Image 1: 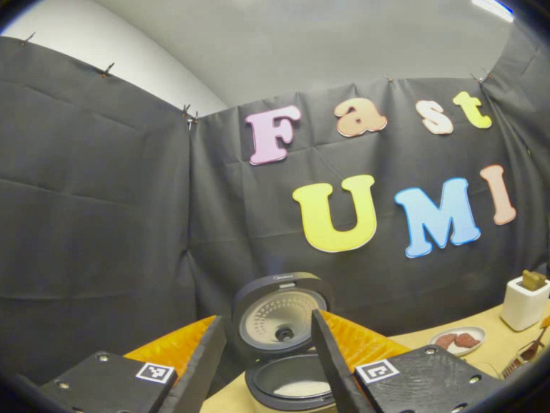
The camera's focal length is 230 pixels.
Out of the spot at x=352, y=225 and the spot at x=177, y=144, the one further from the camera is the spot at x=177, y=144.
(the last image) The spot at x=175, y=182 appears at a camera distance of 42.9 inches.
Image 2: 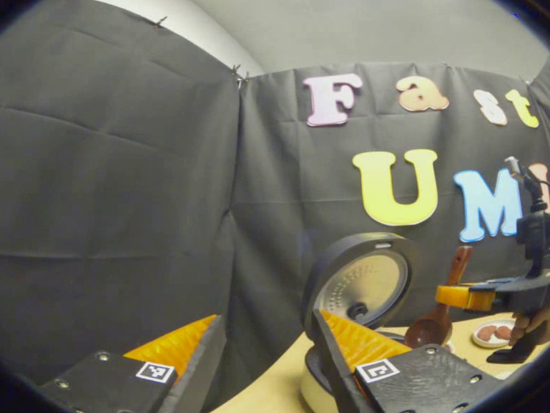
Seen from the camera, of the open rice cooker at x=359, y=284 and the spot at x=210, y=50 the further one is the spot at x=210, y=50.
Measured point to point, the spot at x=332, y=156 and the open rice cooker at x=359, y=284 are 26.3 inches apart.
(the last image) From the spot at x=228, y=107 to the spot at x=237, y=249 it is 31.7 inches.
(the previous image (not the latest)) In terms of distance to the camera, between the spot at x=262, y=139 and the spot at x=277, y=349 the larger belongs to the spot at x=262, y=139.
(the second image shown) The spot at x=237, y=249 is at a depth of 37.5 inches.
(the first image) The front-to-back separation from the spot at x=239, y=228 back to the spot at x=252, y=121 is 6.1 inches.
